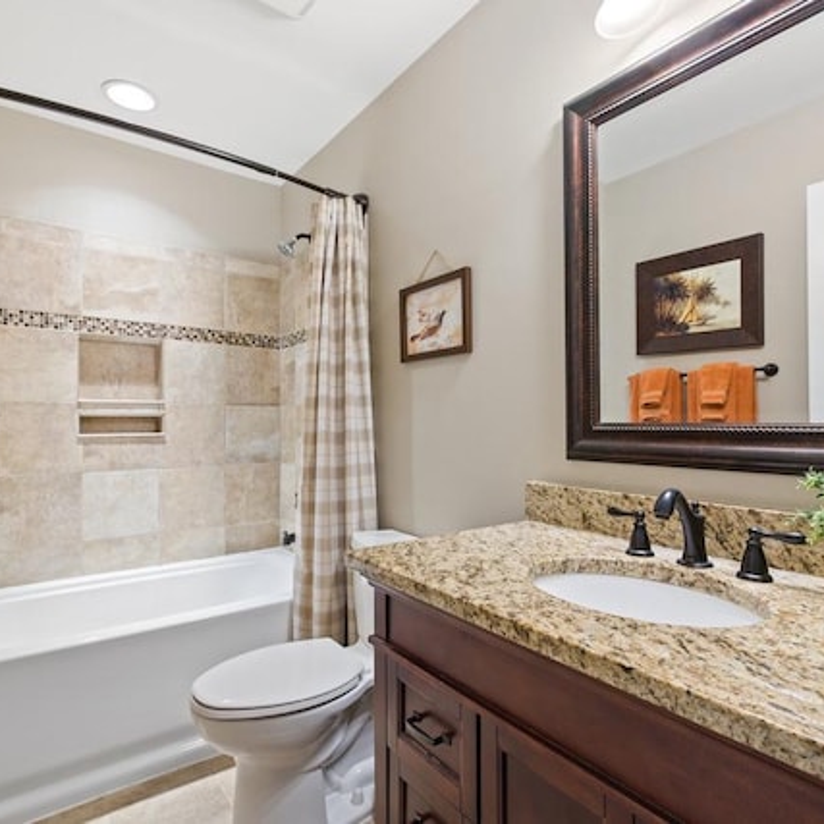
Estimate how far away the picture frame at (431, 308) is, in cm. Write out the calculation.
Edges: (470, 268), (402, 362)
Actual size ≈ 41.2 cm
Size in the image = sqrt((470 - 402)^2 + (362 - 268)^2) = 116 px
Focal length ≈ 510 px
Distance = focal length * actual size / size in the image = 510 * 41.2 / 116 = 181.1 cm
